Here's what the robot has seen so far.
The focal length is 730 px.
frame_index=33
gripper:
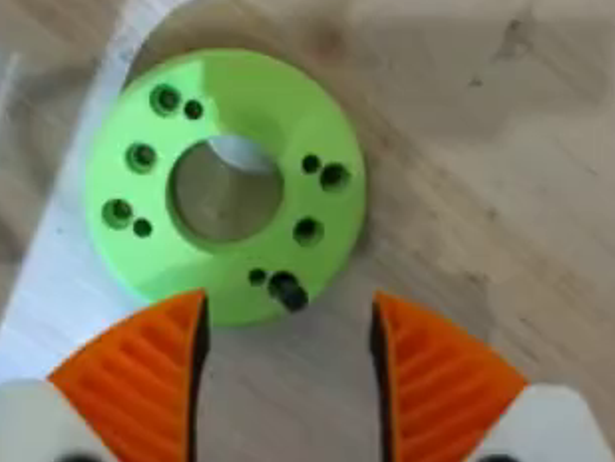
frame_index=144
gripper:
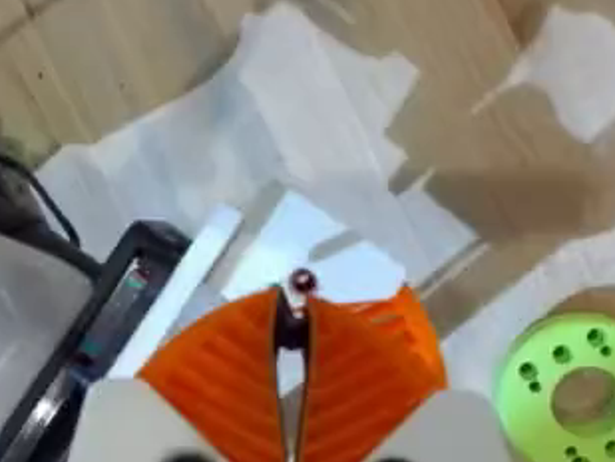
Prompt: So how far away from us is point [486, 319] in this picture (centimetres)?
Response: 40.4

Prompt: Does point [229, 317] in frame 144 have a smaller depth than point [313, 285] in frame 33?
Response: yes

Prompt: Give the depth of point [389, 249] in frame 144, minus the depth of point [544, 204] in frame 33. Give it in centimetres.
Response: 14.4

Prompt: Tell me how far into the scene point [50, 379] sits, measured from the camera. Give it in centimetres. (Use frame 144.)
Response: 22.2

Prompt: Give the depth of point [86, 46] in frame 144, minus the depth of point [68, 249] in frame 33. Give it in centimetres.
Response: 16.2

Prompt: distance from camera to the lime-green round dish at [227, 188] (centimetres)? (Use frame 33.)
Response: 24.8

